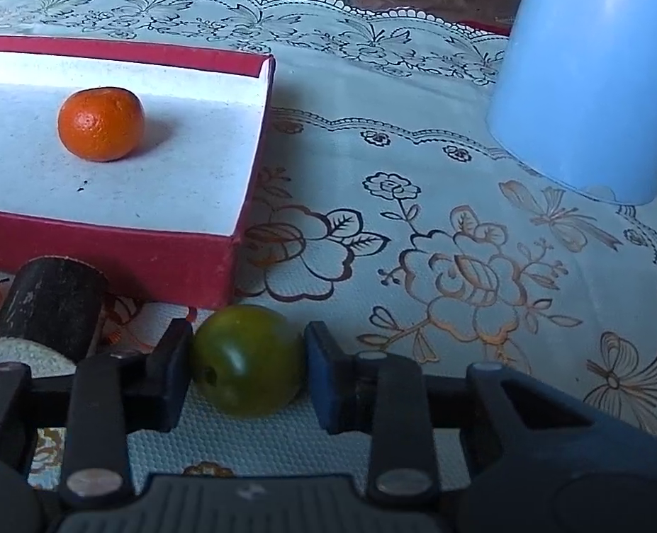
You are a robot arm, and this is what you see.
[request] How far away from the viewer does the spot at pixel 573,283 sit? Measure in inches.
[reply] 9.5 inches.
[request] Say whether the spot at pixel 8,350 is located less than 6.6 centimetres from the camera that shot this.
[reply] No.
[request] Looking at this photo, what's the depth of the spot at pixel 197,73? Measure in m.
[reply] 0.315 metres.
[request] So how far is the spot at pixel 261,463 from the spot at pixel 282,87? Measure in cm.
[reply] 28.7 centimetres.
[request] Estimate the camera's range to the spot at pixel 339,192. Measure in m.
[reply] 0.268 metres.
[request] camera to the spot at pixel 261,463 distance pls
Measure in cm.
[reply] 14.8 centimetres.
